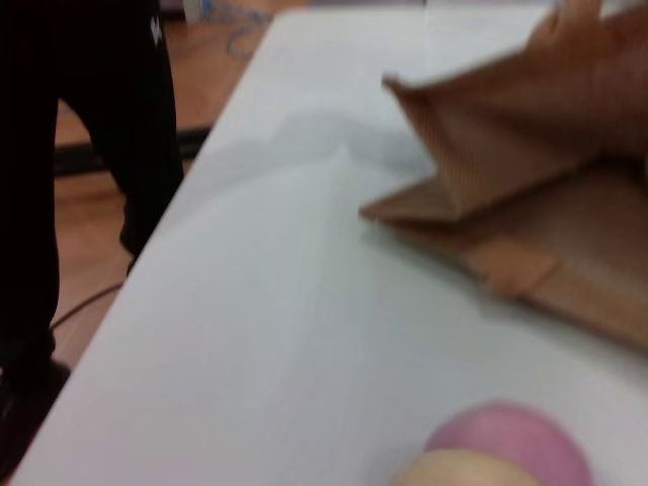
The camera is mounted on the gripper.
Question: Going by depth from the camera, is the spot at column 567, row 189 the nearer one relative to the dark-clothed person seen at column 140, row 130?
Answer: yes

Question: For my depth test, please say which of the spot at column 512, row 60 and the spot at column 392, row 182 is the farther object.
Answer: the spot at column 392, row 182

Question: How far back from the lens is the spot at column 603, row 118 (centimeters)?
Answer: around 38.9cm

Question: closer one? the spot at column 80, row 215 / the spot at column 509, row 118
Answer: the spot at column 509, row 118

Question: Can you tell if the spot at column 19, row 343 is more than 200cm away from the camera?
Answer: no

